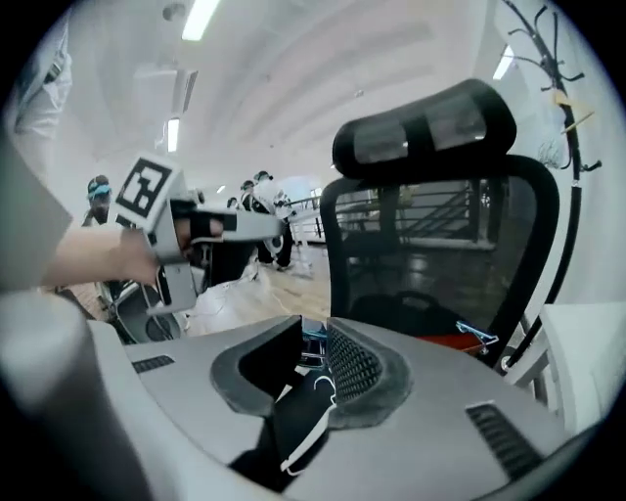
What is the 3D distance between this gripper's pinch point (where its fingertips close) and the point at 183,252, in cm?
14.0

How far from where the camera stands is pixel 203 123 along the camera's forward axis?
278.6cm

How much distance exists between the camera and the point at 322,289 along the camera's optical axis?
176.8 cm

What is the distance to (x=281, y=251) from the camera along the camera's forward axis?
7.837 ft

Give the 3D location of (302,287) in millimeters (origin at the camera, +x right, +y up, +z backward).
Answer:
(-136, -547, -1904)

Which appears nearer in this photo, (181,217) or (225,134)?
(181,217)

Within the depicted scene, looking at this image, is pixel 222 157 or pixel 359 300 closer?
pixel 359 300

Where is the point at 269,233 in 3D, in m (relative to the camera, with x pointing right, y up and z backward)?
(-0.050, 0.014, -0.167)

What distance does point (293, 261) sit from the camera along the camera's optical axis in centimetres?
277.2

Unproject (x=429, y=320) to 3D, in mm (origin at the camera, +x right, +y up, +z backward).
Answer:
(257, -166, -260)

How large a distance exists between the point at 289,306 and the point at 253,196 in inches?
63.36

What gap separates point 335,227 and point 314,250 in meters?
2.715

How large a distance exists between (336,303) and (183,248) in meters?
0.381

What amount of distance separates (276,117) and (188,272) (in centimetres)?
551.6

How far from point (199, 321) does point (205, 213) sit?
7.471ft

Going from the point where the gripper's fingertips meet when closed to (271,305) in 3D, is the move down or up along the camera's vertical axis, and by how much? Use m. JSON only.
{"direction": "down", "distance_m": 0.664}

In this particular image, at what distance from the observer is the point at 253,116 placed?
3.412m

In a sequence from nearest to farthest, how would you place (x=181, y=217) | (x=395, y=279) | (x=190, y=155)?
(x=181, y=217), (x=395, y=279), (x=190, y=155)

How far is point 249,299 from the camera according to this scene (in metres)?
1.867

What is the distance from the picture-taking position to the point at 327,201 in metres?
0.400

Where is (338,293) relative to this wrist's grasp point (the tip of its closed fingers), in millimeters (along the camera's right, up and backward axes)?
(79, -80, -295)

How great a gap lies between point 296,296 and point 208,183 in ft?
17.301

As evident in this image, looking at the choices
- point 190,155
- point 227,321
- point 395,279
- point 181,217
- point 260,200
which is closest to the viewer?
point 181,217

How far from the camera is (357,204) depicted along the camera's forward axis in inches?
13.62

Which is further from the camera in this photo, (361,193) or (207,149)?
(207,149)

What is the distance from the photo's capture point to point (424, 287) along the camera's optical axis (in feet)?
0.880

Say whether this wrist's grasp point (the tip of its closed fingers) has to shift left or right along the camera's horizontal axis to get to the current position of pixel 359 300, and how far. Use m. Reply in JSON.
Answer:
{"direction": "right", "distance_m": 0.126}
